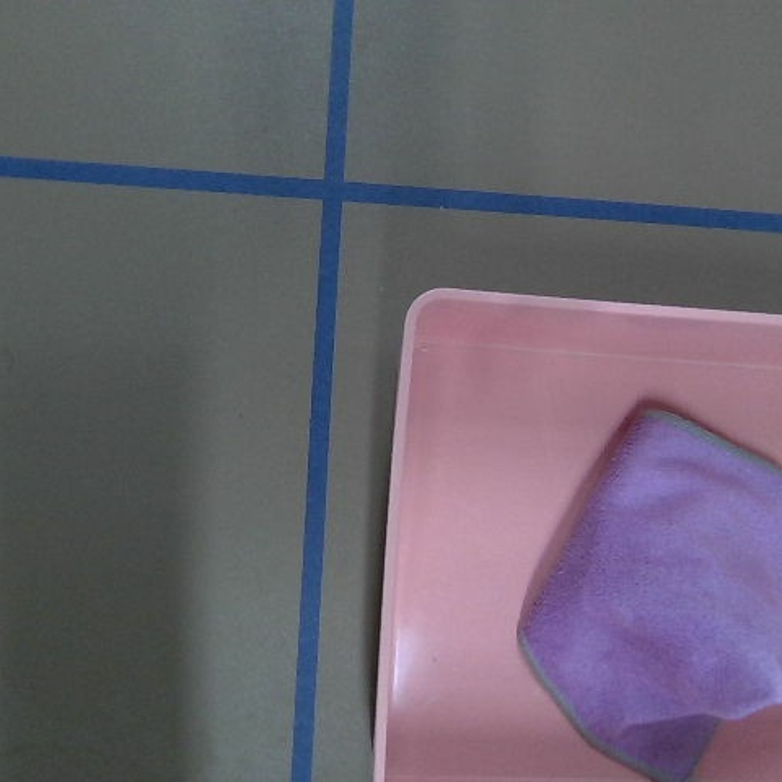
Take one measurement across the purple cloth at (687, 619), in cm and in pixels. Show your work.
Physical span ≈ 13.5 cm
Opposite edges: (609, 462), (737, 717)
Span in pixels = √((737 − 609)² + (717 − 462)²) = 285 px
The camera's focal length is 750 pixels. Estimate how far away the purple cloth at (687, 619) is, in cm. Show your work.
Distance from the camera = focal length × physical span ÷ span in pixels = 750 × 13.5 ÷ 285 = 35.5 cm
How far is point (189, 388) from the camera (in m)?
0.378
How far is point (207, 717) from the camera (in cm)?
37.5
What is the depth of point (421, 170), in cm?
38.9
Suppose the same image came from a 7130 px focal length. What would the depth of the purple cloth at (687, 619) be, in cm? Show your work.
Distance from the camera = focal length × physical span ÷ span in pixels = 7130 × 13.5 ÷ 285 = 337.7 cm
